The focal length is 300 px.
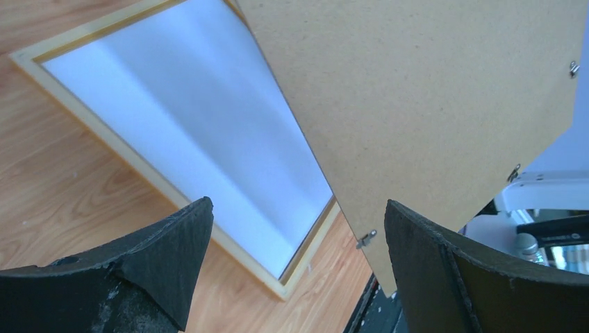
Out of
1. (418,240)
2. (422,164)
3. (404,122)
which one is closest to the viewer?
(418,240)

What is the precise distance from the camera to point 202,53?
18.58 inches

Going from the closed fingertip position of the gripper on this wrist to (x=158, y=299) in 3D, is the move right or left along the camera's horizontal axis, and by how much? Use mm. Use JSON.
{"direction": "left", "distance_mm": 42}

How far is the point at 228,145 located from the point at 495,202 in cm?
47.5

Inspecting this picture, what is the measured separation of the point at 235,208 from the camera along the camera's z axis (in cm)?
41.9

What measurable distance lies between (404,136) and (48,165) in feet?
1.207

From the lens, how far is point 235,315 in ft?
1.244

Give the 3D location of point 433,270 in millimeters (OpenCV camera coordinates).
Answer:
(42, 32, 95)

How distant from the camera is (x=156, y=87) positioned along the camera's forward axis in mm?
414

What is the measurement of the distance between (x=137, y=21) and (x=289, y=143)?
28.6 cm

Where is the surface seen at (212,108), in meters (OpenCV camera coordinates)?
(-0.132, -0.092, 0.452)

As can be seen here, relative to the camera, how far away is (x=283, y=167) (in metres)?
0.486

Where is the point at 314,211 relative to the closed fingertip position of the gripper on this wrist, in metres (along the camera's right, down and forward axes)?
(0.026, 0.051, 0.339)

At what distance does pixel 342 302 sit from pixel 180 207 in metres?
0.288

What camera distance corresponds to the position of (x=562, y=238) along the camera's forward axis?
749mm

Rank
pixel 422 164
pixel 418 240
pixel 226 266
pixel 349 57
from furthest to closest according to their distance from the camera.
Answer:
pixel 226 266 → pixel 422 164 → pixel 349 57 → pixel 418 240

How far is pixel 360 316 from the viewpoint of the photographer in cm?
48.4

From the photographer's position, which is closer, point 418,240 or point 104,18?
point 418,240

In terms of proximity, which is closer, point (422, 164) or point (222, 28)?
point (422, 164)

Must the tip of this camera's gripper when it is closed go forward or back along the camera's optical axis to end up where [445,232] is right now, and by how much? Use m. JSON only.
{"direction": "back", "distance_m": 0.049}

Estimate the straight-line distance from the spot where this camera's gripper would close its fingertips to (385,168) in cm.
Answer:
9.4

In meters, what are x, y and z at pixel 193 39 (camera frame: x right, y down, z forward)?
(-0.168, -0.205, 0.470)

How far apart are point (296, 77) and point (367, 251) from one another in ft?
0.499

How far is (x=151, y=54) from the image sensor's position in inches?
16.70

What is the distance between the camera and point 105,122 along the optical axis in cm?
36.4

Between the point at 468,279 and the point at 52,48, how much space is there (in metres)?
0.467

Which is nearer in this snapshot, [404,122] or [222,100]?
[404,122]
